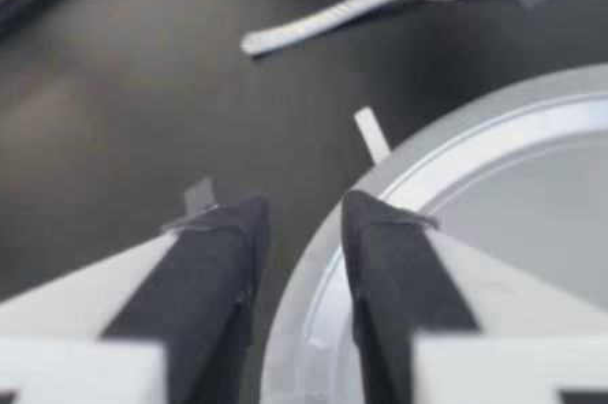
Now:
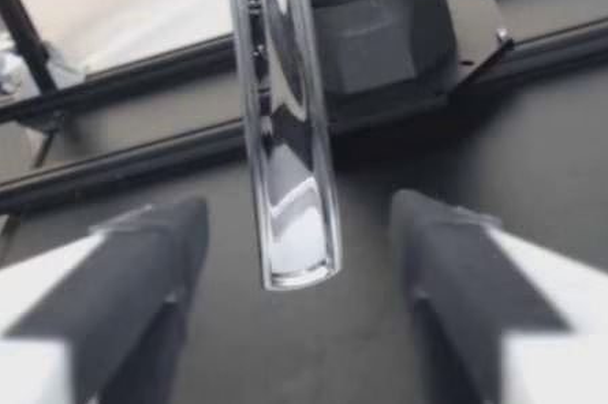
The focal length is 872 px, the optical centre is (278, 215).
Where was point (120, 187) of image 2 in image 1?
[34, 8]
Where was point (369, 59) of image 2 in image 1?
out of view
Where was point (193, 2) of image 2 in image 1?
out of view
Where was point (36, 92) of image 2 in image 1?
out of view
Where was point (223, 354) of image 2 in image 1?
[156, 101]
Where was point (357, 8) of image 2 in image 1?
out of view
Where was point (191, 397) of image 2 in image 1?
[141, 142]
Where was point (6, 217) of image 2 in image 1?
out of view
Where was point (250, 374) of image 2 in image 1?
[182, 106]
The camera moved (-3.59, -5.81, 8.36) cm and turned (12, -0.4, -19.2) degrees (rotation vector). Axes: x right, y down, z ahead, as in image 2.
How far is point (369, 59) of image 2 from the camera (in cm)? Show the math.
Same point in image 1: out of view, so can't triangulate
Estimated depth ≈ 63.9 cm
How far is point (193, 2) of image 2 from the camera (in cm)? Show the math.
Same point in image 1: out of view, so can't triangulate
Estimated depth ≈ 94.5 cm
